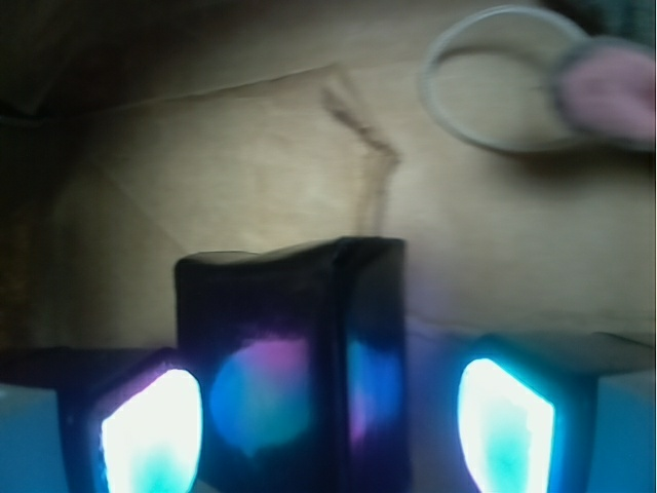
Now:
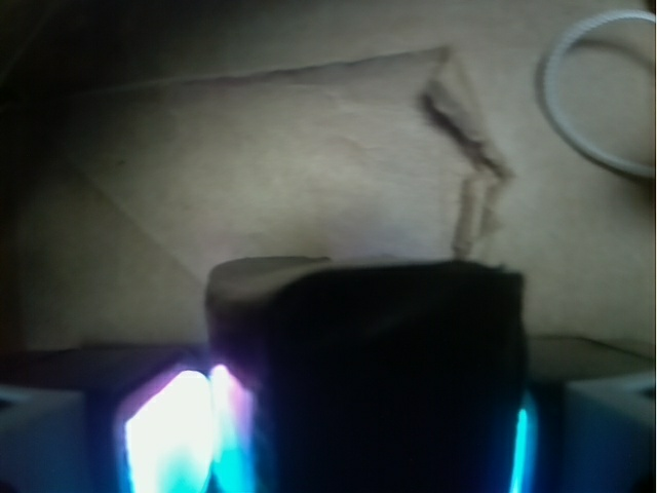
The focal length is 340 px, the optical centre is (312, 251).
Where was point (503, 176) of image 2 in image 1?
[393, 158]
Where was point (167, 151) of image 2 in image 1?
[156, 150]
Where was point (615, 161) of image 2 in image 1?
[489, 142]
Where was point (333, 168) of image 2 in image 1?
[269, 158]
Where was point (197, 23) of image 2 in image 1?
[175, 57]
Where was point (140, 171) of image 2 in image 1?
[137, 164]
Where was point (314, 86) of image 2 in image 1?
[256, 99]
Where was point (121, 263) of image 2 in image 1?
[125, 231]
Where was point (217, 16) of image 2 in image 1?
[188, 52]
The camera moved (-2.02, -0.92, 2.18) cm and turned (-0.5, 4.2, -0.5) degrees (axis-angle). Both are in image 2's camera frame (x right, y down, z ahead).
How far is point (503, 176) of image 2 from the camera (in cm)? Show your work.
Match in image 1: (393, 158)
Lens distortion: small
Without the rotation = (393, 158) rotated by (0.5, -4.2, 0.5) degrees = (368, 157)
Disparity in x = 368 − 503 = -135 px
Pixels from centre = 368 − 312 = 56 px
Depth = (focal length × move right − pixels from centre × move ahead) / disparity = (340 × (-2.02) − 56 × 2.18) / (-135) = (-686.8 − 122.08) / (-135) = -808.88 / (-135) = 6.0 cm
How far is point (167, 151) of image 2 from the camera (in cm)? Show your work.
Match in image 1: (156, 150)
Lens distortion: small
Without the rotation = (156, 150) rotated by (0.5, -4.2, 0.5) degrees = (125, 141)
Disparity in x = 125 − 167 = -42 px
Pixels from centre = 125 − 312 = -187 px
Depth = (focal length × move right − pixels from centre × move ahead) / disparity = (340 × (-2.02) − (-187) × 2.18) / (-42) = (-686.8 − (-407.66)) / (-42) = -279.14 / (-42) = 6.6 cm
